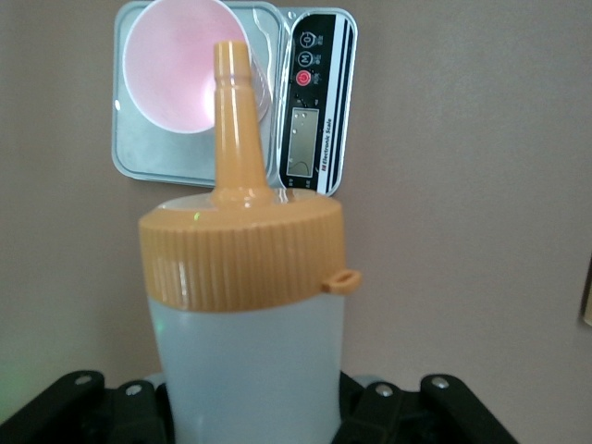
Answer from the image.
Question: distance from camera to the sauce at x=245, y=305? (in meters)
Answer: Approximately 0.082 m

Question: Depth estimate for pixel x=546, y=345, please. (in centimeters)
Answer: Approximately 29.1 cm

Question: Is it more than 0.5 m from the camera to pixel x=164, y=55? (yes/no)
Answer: No

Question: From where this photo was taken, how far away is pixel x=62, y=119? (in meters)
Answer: Approximately 0.359 m

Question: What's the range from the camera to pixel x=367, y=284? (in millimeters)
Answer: Approximately 316 mm

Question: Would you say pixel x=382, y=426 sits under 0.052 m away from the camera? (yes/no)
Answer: No

